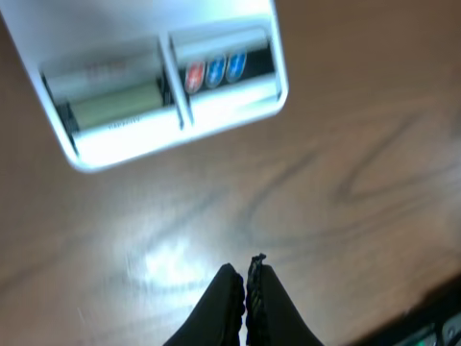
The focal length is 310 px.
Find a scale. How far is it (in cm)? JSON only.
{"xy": [156, 72], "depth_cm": 18.9}
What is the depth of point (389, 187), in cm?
28.8
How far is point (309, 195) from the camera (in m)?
0.26
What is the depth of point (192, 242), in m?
0.24
